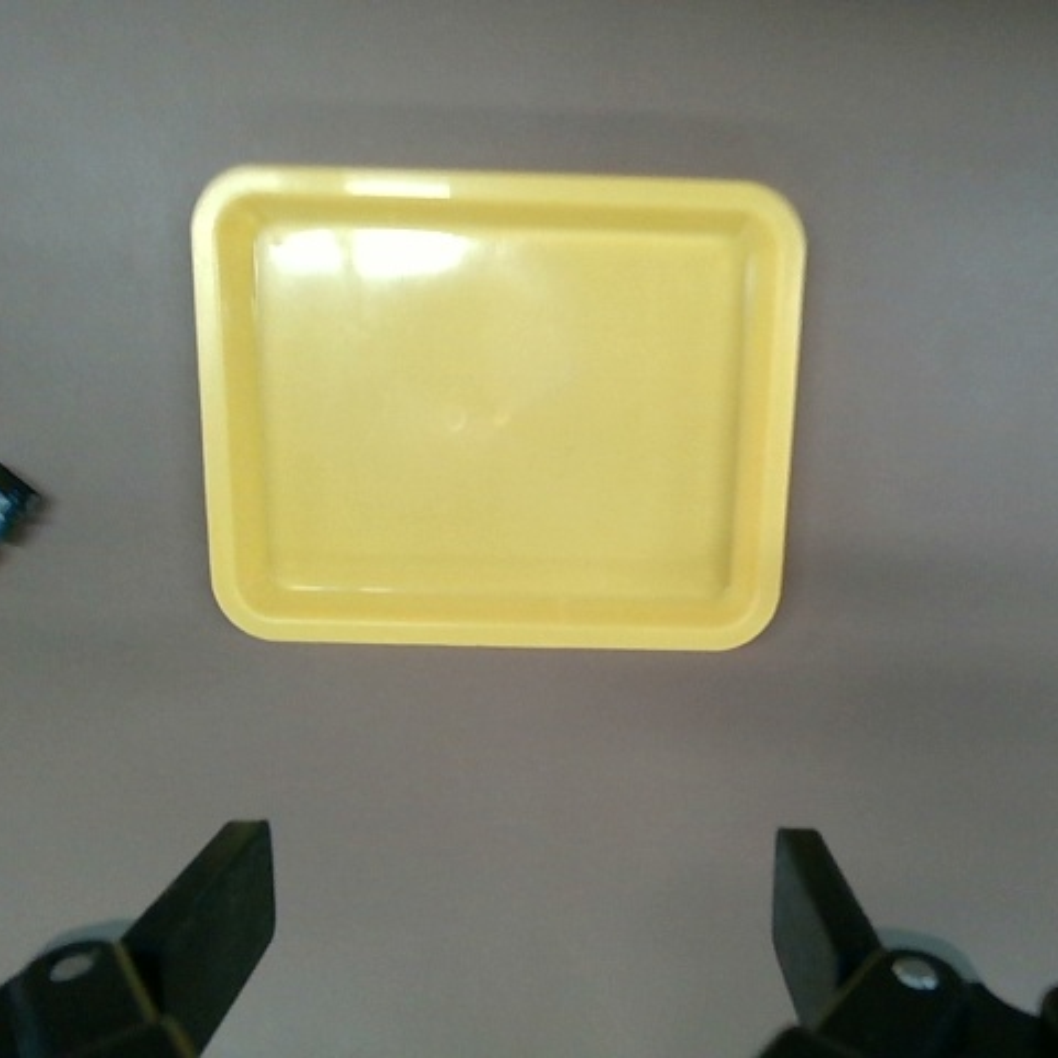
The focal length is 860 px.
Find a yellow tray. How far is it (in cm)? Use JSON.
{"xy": [497, 395], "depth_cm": 50.2}
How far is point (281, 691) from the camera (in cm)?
53.6
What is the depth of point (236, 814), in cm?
55.1
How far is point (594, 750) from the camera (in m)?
0.545
